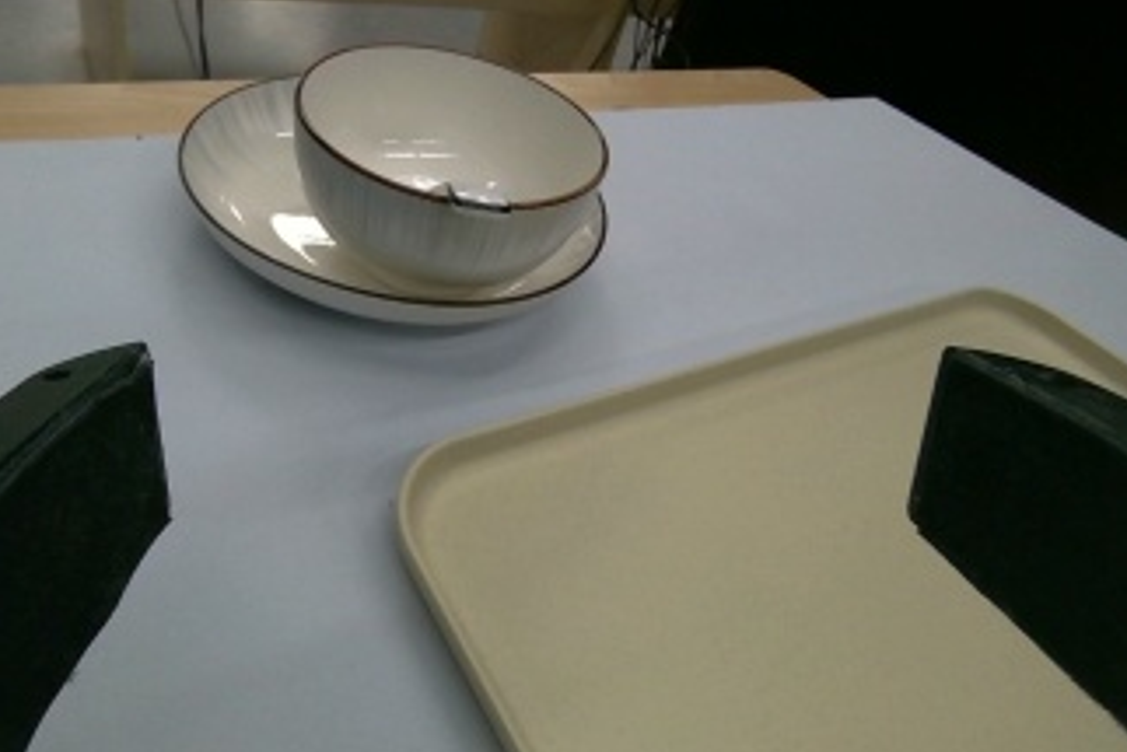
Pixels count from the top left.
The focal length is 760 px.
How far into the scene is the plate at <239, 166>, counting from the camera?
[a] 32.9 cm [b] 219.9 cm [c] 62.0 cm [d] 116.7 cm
[a]
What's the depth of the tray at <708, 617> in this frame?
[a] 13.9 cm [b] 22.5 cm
[b]
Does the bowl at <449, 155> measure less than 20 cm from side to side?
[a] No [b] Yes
[b]
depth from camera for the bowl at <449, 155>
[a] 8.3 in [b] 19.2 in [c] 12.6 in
[c]
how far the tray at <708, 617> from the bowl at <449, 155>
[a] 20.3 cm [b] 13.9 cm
[a]
